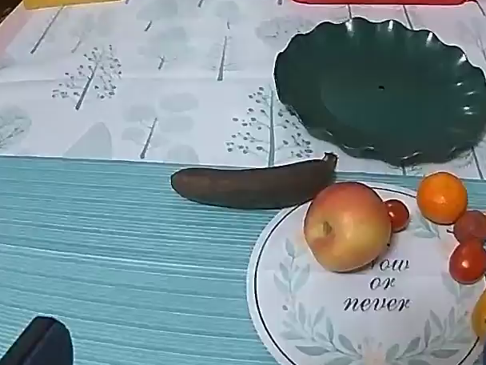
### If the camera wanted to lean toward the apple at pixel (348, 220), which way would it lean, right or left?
right

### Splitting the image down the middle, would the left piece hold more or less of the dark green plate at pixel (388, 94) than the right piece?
less

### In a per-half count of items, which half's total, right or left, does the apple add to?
right

